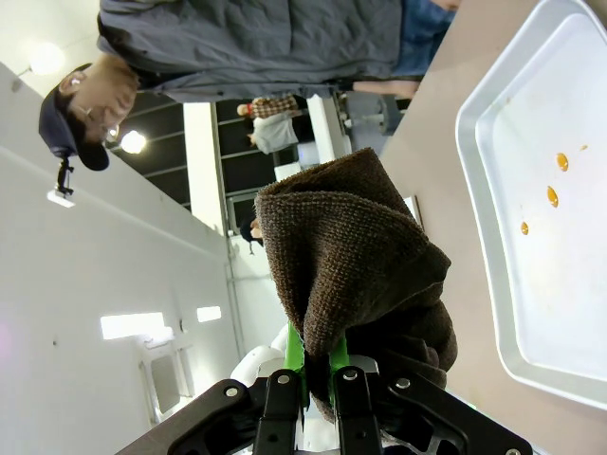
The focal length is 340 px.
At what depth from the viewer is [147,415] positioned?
2.319 metres

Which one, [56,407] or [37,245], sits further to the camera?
[37,245]

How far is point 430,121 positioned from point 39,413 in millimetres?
2124

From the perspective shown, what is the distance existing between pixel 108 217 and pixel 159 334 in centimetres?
119.2

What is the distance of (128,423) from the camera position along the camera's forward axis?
2049 millimetres

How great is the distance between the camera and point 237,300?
5754 mm

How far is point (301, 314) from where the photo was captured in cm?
12.1

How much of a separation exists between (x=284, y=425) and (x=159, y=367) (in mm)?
3194

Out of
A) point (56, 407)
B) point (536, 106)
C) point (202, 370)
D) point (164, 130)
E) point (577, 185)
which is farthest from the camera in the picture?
point (164, 130)

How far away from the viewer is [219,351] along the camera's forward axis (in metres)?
4.447

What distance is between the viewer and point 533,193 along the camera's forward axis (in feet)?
1.062

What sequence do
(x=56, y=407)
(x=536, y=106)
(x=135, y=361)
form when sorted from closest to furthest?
1. (x=536, y=106)
2. (x=56, y=407)
3. (x=135, y=361)

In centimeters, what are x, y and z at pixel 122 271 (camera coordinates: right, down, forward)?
(-147.5, 30.7, 255.6)

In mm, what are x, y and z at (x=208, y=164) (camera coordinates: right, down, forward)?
(-1648, -1207, 5768)

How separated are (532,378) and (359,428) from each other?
36.8 cm

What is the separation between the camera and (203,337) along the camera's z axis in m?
4.032

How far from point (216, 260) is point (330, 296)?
5314 mm

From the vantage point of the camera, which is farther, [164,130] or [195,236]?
[164,130]

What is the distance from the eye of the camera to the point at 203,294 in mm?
4376

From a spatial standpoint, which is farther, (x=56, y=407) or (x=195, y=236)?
(x=195, y=236)

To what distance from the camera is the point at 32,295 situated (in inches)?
58.53

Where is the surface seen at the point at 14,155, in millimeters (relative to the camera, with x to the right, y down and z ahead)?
(-1654, -448, 1442)

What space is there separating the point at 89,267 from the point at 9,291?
802mm
